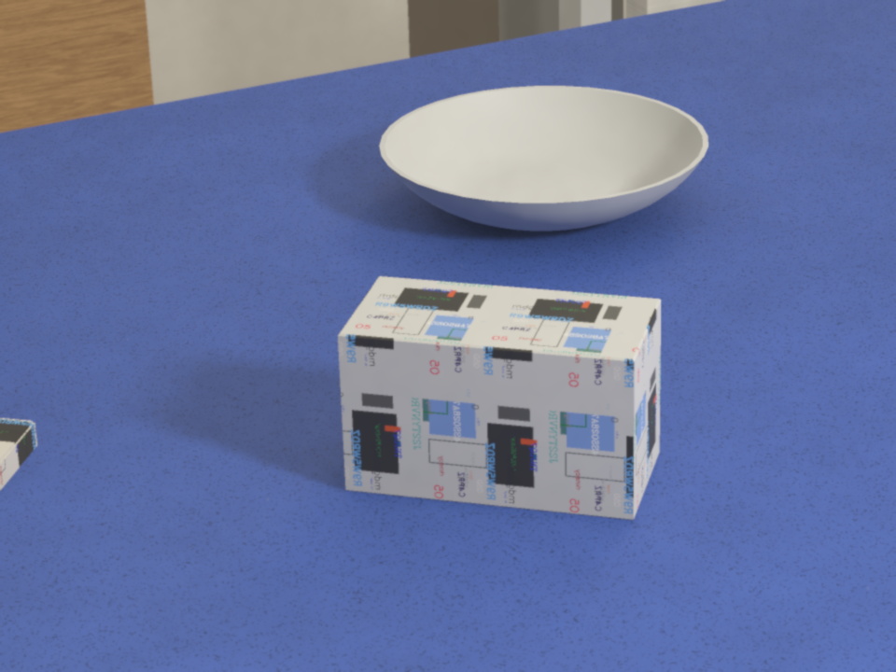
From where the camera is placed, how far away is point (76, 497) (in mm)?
1074

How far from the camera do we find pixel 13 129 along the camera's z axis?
326.4 centimetres

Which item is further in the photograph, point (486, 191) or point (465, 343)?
point (486, 191)

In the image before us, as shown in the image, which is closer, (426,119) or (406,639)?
(406,639)

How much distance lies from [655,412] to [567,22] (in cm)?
159.3

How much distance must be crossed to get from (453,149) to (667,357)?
0.894 feet

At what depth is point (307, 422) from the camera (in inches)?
44.58

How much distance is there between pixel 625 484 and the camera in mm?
1034

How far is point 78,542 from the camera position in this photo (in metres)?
1.037

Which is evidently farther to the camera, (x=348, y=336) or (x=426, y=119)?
(x=426, y=119)

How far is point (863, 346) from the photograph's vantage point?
1189 mm

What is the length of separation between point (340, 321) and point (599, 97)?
10.83 inches

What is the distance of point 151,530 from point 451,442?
0.134 m

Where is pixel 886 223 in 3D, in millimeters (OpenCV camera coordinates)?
(239, -61, 1327)

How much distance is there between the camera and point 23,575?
101.4cm

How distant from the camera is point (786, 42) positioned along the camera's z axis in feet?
5.275

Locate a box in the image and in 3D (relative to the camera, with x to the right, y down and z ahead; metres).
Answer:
[501, 396], at (0.023, 0.025, 1.031)

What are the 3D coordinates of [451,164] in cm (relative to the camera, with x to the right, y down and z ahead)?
(0.2, -9.8, 139.6)
